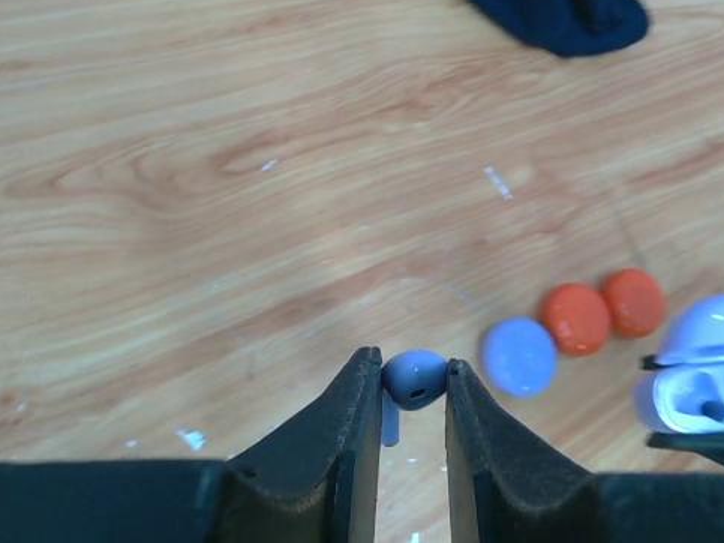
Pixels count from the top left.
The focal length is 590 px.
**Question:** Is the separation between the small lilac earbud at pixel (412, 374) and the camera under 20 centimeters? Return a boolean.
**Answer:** true

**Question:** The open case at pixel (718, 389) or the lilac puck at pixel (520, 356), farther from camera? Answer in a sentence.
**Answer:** Of the open case at pixel (718, 389) and the lilac puck at pixel (520, 356), the one with the larger depth is the lilac puck.

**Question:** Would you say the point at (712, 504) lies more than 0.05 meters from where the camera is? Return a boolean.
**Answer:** false

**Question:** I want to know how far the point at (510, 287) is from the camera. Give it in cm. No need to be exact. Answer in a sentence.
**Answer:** In this image, the depth of the point at (510, 287) is roughly 38 centimeters.

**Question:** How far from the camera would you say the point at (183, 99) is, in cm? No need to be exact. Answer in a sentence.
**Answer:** The point at (183, 99) has a depth from the camera of 35 centimeters.

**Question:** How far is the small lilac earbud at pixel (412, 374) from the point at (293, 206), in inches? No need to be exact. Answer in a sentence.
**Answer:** The distance of the small lilac earbud at pixel (412, 374) from the point at (293, 206) is about 9 inches.

